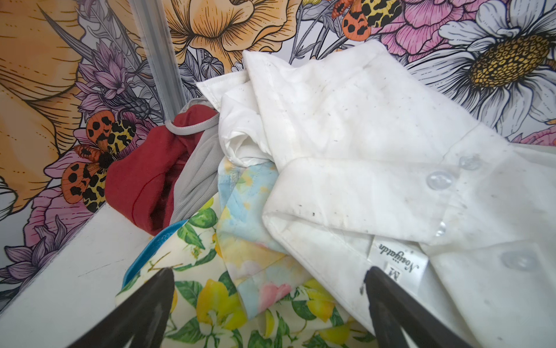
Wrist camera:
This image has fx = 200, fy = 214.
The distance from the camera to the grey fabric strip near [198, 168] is 197 millimeters.
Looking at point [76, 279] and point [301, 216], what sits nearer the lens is point [301, 216].
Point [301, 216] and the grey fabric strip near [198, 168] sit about 124 millimeters from each other.
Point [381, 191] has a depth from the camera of 136 millimeters.
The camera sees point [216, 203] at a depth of 166 millimeters.
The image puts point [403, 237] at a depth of 130 millimeters.
